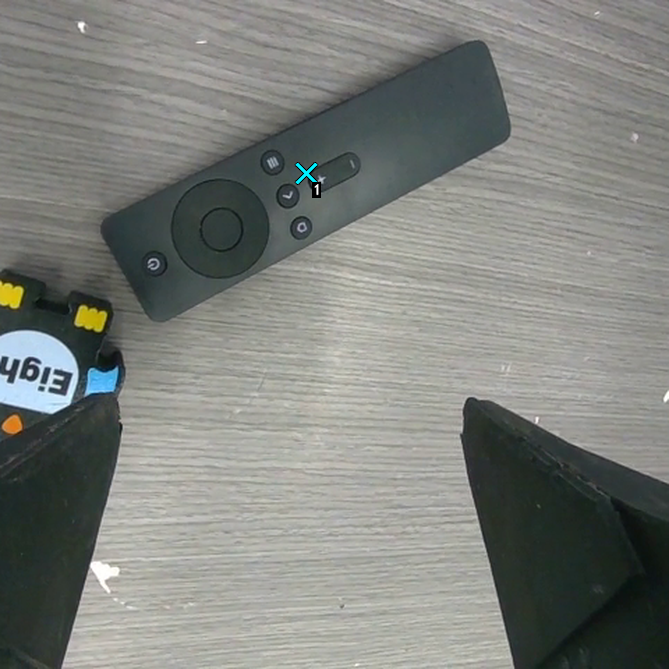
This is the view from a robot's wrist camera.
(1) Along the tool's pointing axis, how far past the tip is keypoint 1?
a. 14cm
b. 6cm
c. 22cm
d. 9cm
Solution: d. 9cm
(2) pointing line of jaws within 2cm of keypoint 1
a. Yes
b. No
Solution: a. Yes
